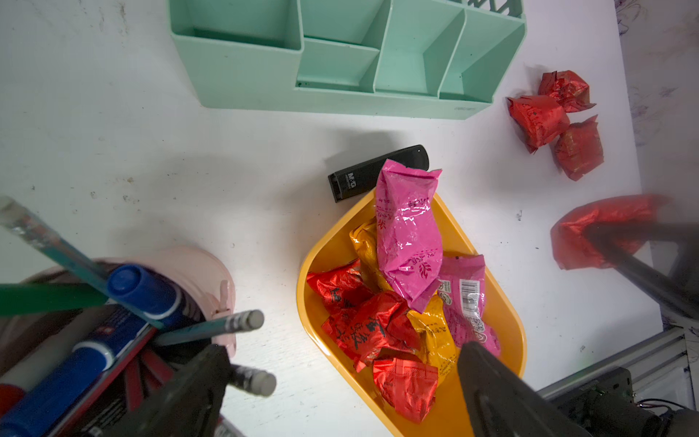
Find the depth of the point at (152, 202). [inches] 8.6 inches
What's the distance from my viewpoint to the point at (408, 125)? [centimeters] 31.0 centimeters
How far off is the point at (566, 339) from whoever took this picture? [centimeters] 37.9 centimeters
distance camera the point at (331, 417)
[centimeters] 25.6 centimeters
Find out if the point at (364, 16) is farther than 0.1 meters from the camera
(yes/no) Yes
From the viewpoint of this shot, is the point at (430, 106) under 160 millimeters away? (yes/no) No
